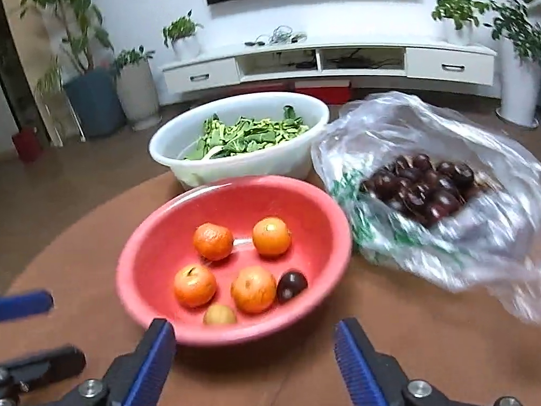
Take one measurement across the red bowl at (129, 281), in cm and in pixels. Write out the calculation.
Actual size: about 19.0 cm
Opposite edges: (116, 288), (351, 237)
Size in pixels = sqrt((351 - 116)^2 + (288 - 237)^2) = 240 px
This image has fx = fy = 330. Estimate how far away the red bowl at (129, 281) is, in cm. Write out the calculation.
Distance = focal length * actual size / size in pixels = 330 * 19.0 / 240 = 26.1 cm
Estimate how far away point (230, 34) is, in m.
1.908
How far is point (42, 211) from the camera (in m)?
1.661
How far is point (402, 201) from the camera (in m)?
0.307
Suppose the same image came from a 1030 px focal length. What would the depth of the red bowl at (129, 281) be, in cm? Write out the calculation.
Distance = focal length * actual size / size in pixels = 1030 * 19.0 / 240 = 81.5 cm
